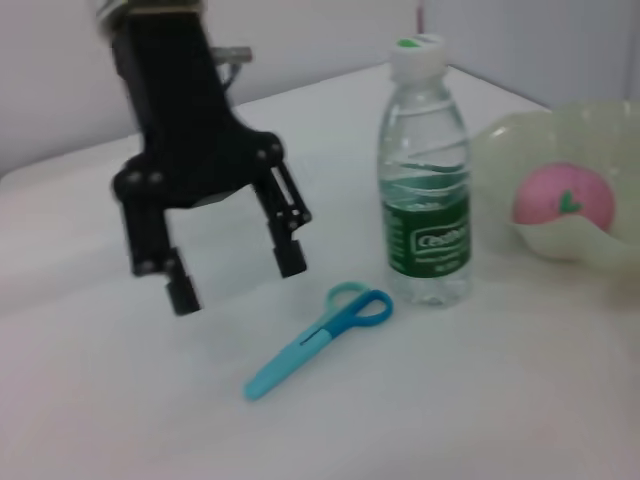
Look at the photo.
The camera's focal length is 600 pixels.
In camera coordinates, the scissors at pixel [315, 341] have a depth of 40.0 centimetres.
The image puts the spot at pixel [279, 297] at a depth of 46.0 centimetres.
For the spot at pixel [509, 306] versus the spot at pixel [98, 207], the deeper object is the spot at pixel [98, 207].
